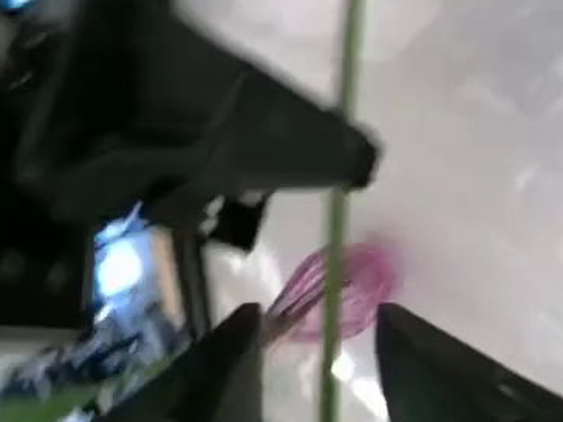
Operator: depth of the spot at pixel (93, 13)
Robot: The distance from the camera to the spot at pixel (93, 13) is 124 mm.
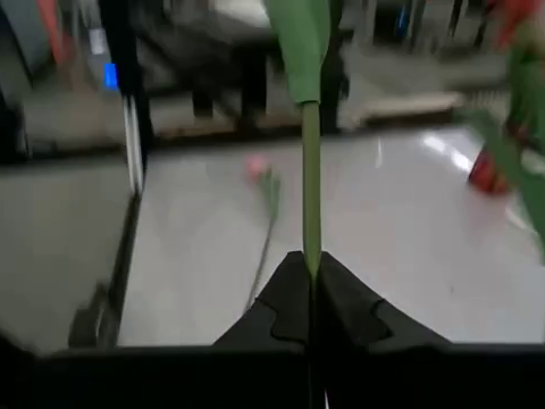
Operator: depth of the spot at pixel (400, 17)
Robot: The distance from the camera to the spot at pixel (400, 17) is 4499 mm.
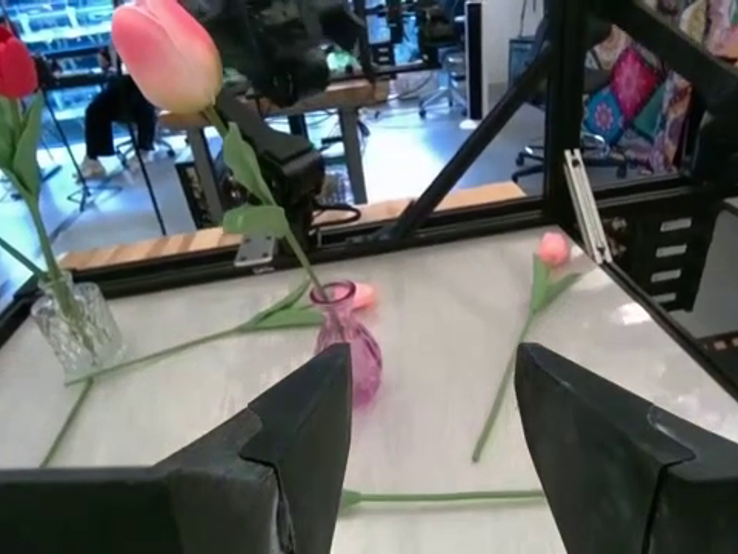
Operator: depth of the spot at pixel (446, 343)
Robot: The distance from the camera to the spot at pixel (446, 343) is 496 mm.
